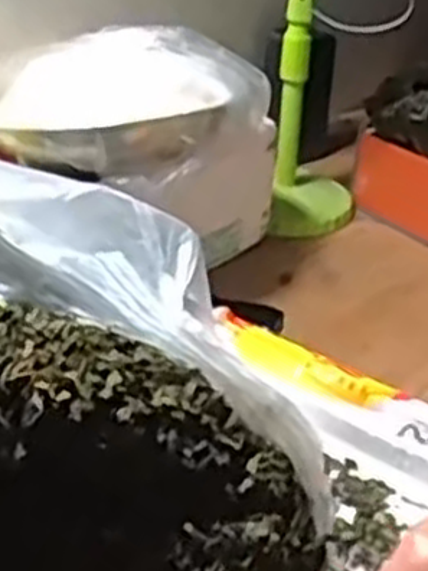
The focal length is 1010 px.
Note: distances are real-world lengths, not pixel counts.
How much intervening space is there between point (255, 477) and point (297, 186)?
1.665 feet

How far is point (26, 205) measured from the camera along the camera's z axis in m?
0.487

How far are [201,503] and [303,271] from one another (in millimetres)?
417

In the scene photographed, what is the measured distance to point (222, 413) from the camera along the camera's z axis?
0.454 metres

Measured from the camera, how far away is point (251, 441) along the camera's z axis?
1.478ft

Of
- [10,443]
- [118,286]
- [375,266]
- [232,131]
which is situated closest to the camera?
[10,443]

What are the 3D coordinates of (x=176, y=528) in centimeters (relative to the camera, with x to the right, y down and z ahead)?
(-1.5, 9.8, 42.2)

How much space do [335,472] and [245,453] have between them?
133mm

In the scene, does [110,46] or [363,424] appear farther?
[110,46]

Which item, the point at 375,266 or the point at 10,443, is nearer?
the point at 10,443

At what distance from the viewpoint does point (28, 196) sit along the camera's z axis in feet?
1.604

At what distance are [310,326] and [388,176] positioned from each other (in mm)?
208

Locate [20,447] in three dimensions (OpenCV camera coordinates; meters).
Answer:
(-0.074, 0.062, 0.401)

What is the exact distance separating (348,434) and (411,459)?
0.040 m

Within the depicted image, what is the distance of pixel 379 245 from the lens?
889mm

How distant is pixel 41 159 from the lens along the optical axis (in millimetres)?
676

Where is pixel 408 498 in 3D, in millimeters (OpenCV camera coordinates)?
(105, 114, 545)

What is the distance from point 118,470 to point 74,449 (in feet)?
0.068

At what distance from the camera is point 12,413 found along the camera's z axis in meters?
0.400

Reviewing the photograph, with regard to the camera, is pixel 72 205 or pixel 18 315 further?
pixel 72 205

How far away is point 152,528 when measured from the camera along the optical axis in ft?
1.380

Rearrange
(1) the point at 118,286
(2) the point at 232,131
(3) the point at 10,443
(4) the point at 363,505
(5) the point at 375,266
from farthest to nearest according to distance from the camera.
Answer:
(5) the point at 375,266 → (2) the point at 232,131 → (4) the point at 363,505 → (1) the point at 118,286 → (3) the point at 10,443

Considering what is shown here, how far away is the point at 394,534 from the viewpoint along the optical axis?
51.7 centimetres
